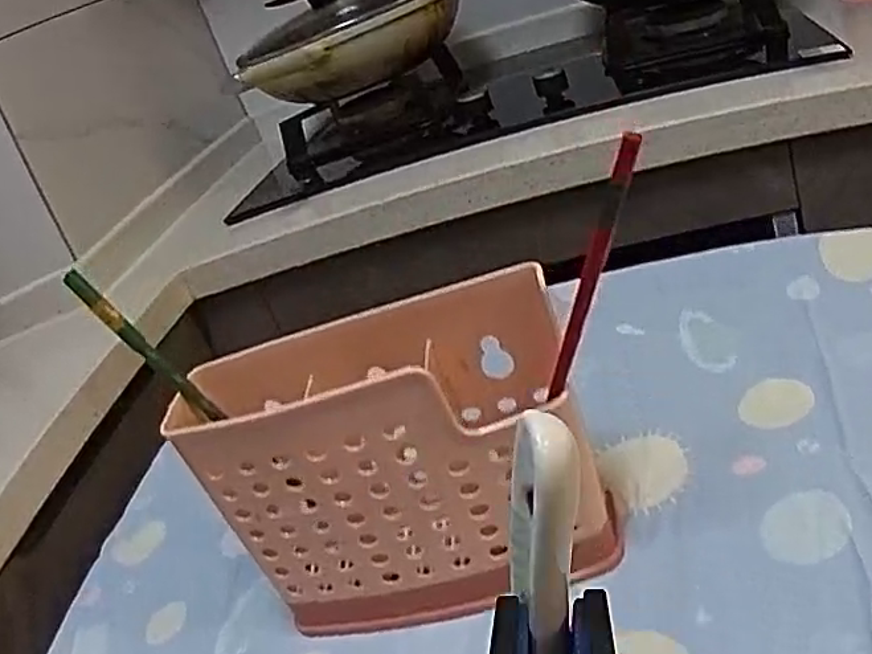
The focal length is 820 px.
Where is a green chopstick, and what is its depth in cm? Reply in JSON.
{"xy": [73, 280], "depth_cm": 33.9}
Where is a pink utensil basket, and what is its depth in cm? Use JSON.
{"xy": [360, 477], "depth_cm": 35.6}
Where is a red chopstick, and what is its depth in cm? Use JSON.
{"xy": [631, 142], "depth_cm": 29.2}
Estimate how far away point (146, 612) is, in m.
0.475
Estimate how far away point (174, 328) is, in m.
0.841
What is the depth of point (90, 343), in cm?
76.2
